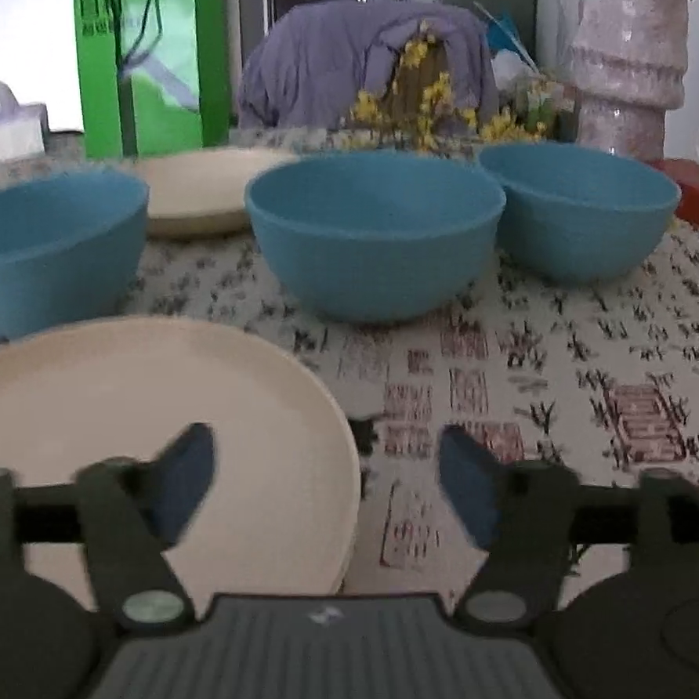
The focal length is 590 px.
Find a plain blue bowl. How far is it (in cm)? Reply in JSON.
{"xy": [371, 237], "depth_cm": 27.2}
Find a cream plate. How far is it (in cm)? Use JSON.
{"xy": [53, 403], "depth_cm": 23.1}
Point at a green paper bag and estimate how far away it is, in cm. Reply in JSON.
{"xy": [153, 81], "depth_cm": 66.6}
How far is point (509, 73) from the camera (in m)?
2.072
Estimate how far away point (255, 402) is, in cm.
22.4
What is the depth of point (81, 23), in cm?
64.3
